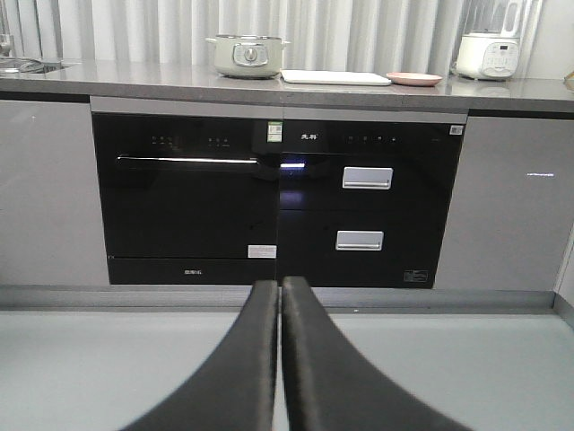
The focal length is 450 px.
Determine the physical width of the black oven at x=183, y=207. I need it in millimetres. The black oven at x=183, y=207: about 567 mm.
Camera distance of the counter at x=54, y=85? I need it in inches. Depth: 51.5 in.
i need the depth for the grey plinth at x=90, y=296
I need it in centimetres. Maybe 159.1 cm.
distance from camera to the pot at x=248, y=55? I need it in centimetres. The depth is 157.4 cm.
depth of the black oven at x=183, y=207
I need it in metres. About 1.469 m.
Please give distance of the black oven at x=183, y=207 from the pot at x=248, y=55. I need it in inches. Estimated: 23.0 in.
